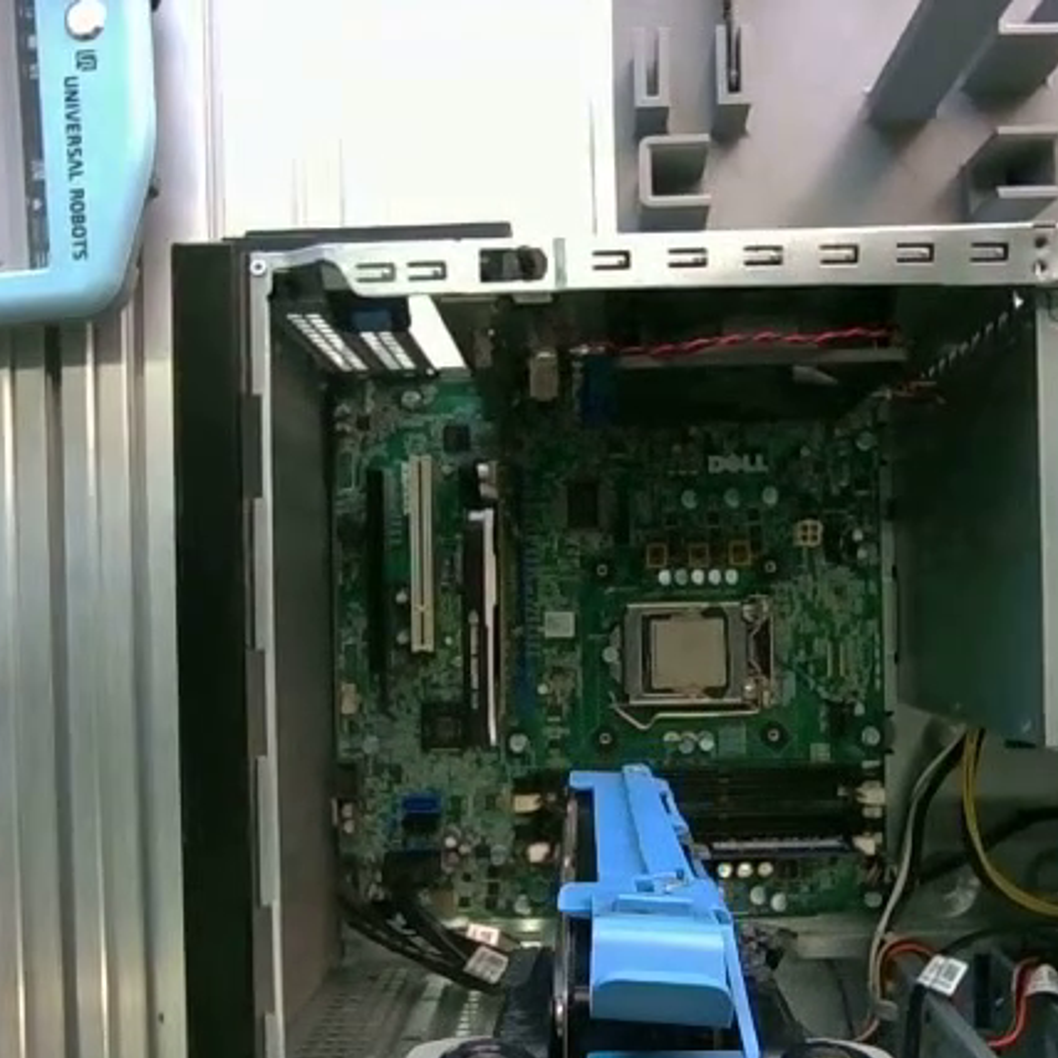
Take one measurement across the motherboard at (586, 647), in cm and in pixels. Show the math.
Actual size: about 24.2 cm
Edge pixels: (340, 647), (883, 647)
Apparent size = 883 - 340 = 543 px
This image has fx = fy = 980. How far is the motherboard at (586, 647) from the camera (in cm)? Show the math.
Distance = focal length * actual size / apparent size = 980 * 24.2 / 543 = 43.7 cm
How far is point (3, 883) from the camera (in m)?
0.461
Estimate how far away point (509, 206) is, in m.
0.455
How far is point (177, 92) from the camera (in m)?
0.458
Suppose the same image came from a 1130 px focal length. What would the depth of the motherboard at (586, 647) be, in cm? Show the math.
Distance = focal length * actual size / apparent size = 1130 * 24.2 / 543 = 50.4 cm
